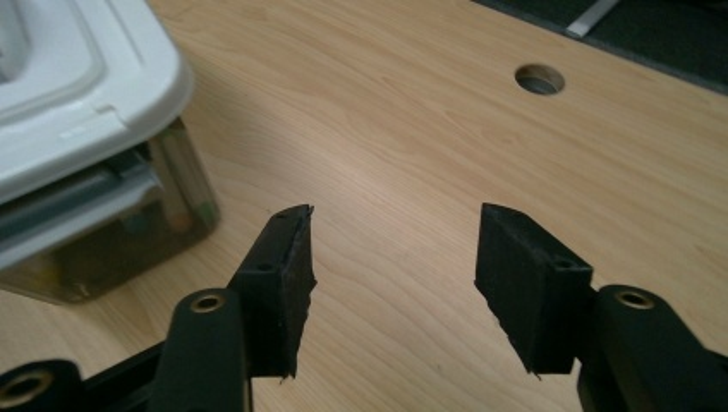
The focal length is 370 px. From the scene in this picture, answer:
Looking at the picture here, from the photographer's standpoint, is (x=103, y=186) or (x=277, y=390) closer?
(x=103, y=186)

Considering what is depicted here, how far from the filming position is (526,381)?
0.22 metres

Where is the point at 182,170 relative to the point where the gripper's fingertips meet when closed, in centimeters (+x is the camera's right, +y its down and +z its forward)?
(-11.1, -2.7, 9.9)

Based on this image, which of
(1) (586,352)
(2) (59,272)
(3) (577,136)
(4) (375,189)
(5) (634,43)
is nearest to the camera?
(1) (586,352)

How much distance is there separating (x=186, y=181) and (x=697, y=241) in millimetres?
358

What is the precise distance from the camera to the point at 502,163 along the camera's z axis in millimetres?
315

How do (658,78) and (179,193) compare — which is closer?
(179,193)

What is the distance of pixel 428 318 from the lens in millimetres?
245

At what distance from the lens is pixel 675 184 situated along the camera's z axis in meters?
0.30

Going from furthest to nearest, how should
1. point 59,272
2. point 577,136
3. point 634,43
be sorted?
1. point 634,43
2. point 577,136
3. point 59,272

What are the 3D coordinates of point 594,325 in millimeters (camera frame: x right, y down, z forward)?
(43, 22, 69)

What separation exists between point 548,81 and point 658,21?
168.0 centimetres

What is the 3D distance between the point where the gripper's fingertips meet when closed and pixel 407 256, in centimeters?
16.1

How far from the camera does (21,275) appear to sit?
198 millimetres

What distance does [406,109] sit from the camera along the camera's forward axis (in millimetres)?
352

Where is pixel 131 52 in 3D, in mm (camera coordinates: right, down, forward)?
(-119, -79, 190)

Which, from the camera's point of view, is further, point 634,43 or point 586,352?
point 634,43

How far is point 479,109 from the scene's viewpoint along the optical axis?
0.35m

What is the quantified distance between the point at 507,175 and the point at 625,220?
9.3 centimetres

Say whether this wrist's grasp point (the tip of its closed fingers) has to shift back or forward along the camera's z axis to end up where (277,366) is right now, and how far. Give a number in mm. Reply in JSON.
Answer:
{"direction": "back", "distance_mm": 38}

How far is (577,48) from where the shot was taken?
0.40m

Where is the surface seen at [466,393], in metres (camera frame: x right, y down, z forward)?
(0.061, 0.112, 0.220)

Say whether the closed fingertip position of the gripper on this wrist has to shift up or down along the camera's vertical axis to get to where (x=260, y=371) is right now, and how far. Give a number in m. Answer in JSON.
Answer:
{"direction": "down", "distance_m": 0.027}

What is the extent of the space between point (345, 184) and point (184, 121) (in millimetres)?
169

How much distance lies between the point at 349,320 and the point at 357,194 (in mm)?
100

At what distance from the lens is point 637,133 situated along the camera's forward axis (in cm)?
33.4
